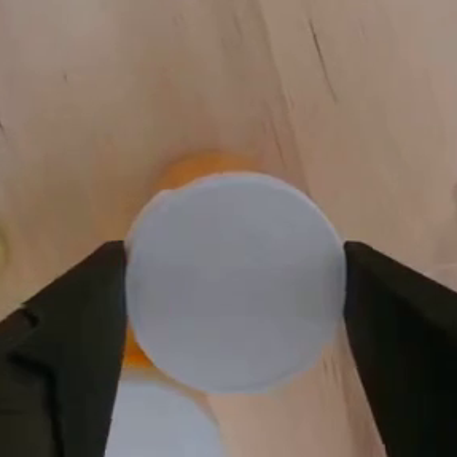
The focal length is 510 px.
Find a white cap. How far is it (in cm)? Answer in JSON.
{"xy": [234, 244], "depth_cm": 9.8}
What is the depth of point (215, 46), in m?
0.158
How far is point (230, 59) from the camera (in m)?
0.159
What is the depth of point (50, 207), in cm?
16.4
